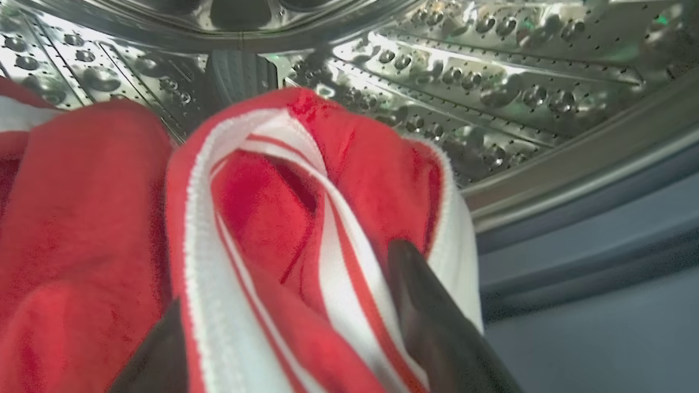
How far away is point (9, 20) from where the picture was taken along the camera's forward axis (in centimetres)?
25.2

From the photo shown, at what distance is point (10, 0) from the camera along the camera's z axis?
0.252 meters

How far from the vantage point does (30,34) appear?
26.2 centimetres

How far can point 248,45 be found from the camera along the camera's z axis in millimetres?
359

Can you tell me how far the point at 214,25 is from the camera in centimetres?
34.6

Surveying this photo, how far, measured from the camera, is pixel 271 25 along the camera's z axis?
35.9cm

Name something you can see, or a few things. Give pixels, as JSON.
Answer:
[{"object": "clothes", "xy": [84, 268]}]

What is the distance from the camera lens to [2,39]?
0.247 metres

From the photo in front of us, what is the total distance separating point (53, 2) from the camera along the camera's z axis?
274 mm
